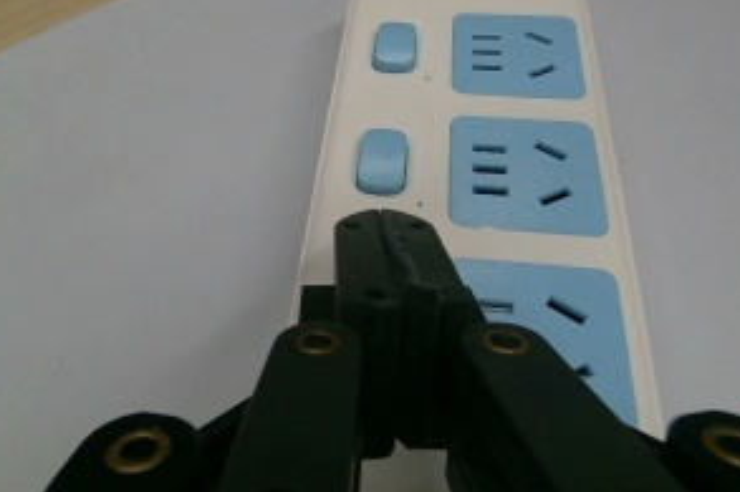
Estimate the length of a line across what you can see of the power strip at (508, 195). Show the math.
Actual size ≈ 6.9 cm
Edge pixels: (314, 195), (620, 195)
Size in the image = 620 - 314 = 306 px
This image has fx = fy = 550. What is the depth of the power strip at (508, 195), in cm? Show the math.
Distance from the camera = focal length * actual size / size in the image = 550 * 6.9 / 306 = 12.4 cm
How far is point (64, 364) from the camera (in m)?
0.139
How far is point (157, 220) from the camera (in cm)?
16.2
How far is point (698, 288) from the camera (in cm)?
14.1
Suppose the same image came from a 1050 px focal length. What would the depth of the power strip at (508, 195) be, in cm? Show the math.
Distance from the camera = focal length * actual size / size in the image = 1050 * 6.9 / 306 = 23.7 cm
